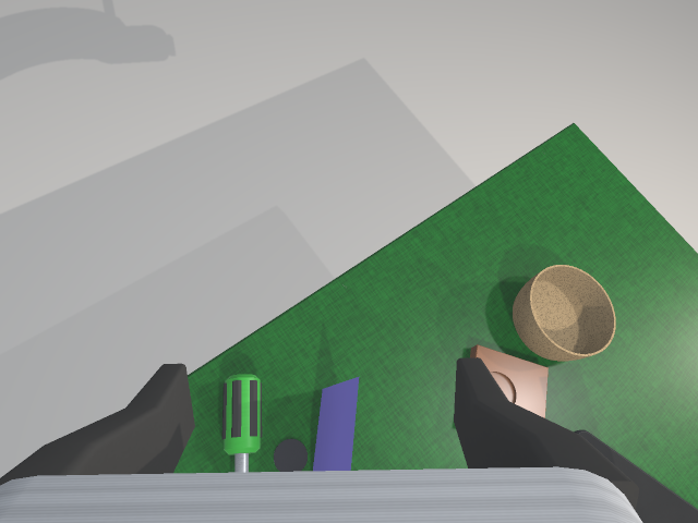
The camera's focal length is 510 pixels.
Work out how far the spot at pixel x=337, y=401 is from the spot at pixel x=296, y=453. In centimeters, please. 5.0
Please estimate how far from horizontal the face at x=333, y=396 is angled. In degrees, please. 77
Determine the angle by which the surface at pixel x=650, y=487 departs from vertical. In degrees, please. 90
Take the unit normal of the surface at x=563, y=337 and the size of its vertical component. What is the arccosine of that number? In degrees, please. 0
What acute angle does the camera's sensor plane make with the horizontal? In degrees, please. 27
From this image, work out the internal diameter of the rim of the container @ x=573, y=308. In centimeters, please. 7.9
